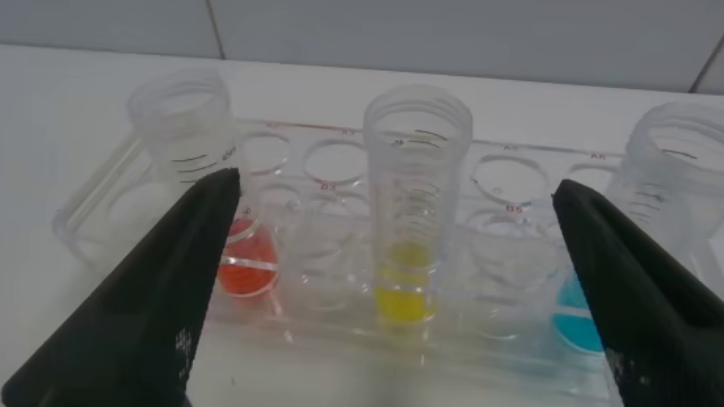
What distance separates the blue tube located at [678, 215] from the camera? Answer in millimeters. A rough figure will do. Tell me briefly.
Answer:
116 millimetres.
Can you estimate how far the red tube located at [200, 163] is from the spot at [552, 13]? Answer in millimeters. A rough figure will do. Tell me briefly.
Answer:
292 millimetres
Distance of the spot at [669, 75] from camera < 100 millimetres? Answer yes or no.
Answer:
no
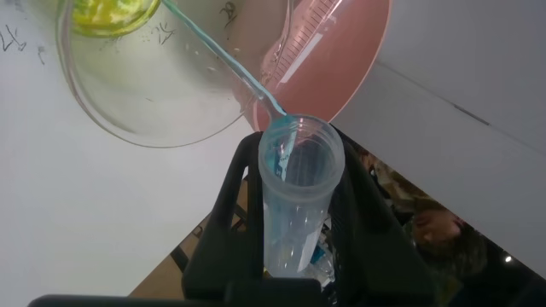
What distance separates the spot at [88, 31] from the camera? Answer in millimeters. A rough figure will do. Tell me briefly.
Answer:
152 millimetres.
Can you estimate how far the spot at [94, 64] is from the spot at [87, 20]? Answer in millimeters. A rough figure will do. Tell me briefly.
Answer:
27 millimetres
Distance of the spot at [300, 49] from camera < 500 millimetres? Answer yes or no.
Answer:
yes
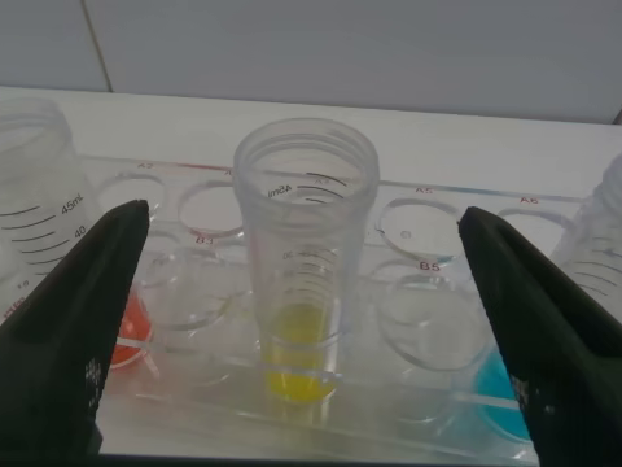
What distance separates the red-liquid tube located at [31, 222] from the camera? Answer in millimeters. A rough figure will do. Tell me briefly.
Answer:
98 millimetres.
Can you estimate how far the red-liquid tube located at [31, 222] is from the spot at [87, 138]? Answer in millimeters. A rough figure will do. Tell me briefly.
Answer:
236 millimetres
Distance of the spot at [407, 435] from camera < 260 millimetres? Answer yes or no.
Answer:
yes
